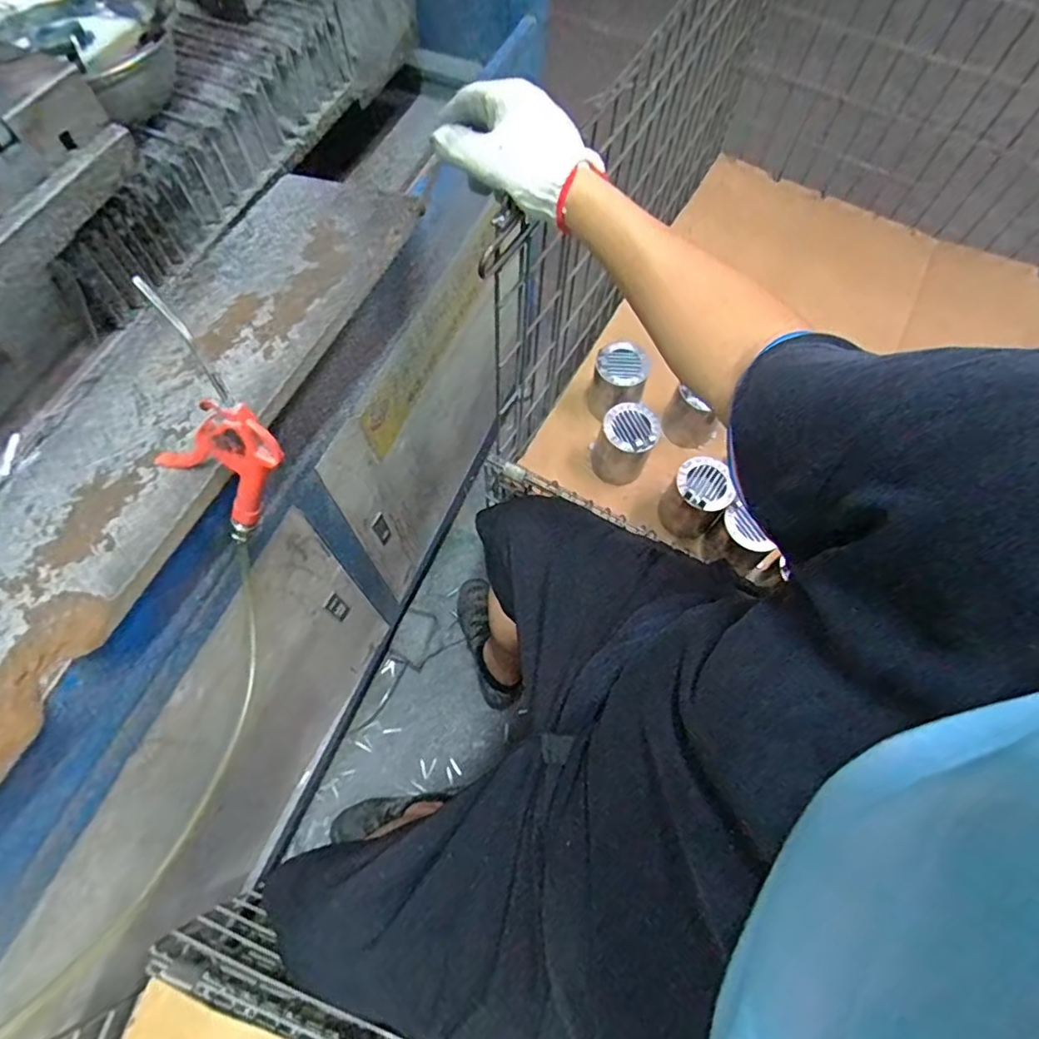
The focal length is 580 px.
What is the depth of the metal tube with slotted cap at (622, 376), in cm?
96.0
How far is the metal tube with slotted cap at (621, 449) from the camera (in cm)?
92.6
